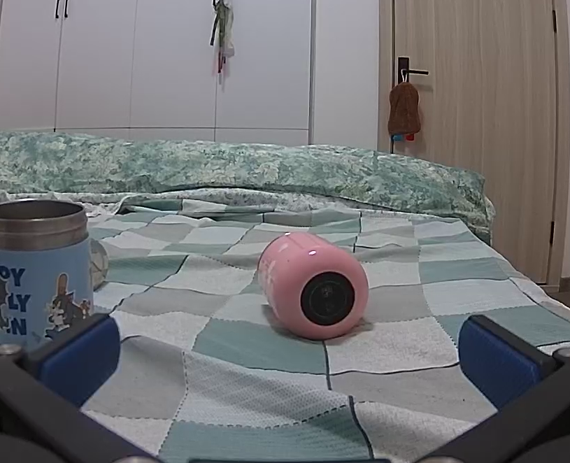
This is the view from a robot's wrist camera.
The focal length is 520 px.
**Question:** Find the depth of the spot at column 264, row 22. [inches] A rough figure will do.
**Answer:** Approximately 87 inches.

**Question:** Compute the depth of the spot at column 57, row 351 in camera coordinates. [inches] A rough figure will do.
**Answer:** 4 inches.

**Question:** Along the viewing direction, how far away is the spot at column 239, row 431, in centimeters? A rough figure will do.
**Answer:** About 26 centimeters.

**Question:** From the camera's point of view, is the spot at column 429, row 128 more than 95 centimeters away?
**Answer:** Yep

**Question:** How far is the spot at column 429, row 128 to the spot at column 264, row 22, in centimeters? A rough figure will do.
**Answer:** About 88 centimeters.

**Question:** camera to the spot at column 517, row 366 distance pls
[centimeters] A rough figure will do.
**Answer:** Close to 10 centimeters.

